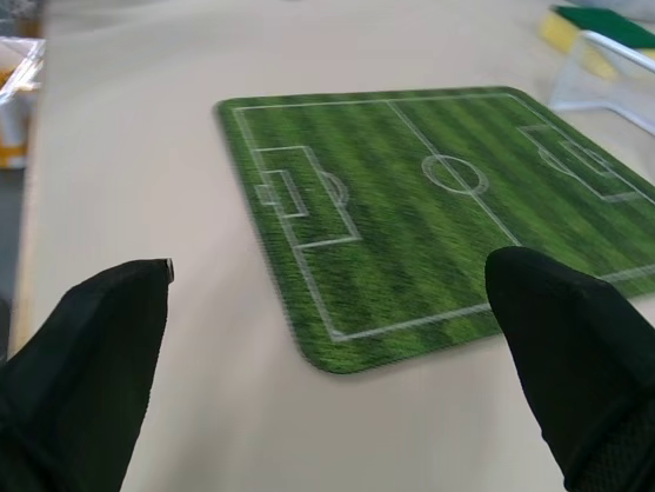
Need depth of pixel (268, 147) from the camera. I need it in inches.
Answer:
around 10.2 in
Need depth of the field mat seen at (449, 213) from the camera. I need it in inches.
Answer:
around 9.3 in
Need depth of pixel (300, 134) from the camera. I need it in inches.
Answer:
around 10.7 in
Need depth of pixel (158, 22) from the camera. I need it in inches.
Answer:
around 14.9 in
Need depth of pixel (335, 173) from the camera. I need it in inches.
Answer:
around 9.8 in
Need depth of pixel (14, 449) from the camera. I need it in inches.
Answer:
around 2.2 in
